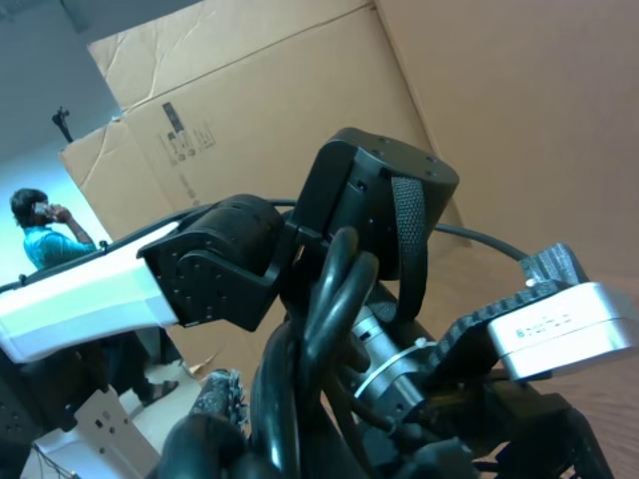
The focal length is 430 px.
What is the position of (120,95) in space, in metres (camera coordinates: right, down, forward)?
(-0.410, -0.298, 0.848)

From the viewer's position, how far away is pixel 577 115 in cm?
72.5

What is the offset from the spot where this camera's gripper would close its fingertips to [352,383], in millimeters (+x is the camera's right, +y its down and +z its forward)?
(25, 35, 117)

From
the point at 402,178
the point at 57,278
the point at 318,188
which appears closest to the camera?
the point at 402,178

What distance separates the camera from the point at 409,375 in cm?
19.6

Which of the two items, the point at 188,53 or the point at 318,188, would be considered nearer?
the point at 318,188

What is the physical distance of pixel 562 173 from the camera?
2.642ft

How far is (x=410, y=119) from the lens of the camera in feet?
3.60

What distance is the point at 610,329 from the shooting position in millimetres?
152

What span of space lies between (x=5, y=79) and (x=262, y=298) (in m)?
4.06

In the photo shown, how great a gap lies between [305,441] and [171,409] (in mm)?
3228

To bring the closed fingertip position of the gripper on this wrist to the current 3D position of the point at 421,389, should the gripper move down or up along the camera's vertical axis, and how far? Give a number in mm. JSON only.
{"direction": "down", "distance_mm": 30}

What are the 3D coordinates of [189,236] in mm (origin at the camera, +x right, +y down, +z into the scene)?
(-72, -2, 235)

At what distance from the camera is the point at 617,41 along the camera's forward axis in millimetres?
622

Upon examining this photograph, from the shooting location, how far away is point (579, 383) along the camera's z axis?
2.066ft

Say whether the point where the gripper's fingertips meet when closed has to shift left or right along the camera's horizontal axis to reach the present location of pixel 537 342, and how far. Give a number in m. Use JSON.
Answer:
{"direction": "right", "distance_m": 0.088}

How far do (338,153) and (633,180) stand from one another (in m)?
0.68

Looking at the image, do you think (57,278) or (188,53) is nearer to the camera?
(57,278)

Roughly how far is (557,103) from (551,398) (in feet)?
2.15

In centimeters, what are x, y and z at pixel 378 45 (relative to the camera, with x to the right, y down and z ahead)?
(13.7, -45.7, 103.2)

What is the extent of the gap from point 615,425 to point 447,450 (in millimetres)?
540

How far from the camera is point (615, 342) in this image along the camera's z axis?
0.494 ft

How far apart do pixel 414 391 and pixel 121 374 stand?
3.55m

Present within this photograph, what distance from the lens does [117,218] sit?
88.3 centimetres

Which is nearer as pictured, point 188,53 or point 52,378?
point 52,378

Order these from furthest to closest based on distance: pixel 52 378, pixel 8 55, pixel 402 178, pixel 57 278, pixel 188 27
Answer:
1. pixel 8 55
2. pixel 188 27
3. pixel 52 378
4. pixel 57 278
5. pixel 402 178

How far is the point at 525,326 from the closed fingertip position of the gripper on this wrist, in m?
0.11
